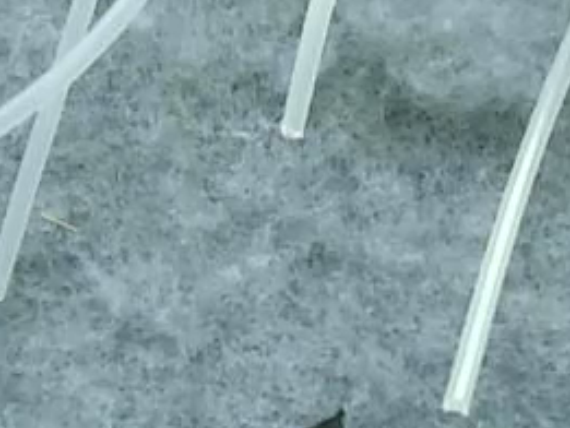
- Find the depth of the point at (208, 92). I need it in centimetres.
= 14.6
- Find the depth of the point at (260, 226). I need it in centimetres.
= 14.1
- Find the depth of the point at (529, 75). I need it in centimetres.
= 13.4
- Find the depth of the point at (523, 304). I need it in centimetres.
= 13.1
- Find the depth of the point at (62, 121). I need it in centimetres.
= 15.1
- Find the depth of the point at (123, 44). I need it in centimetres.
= 15.0
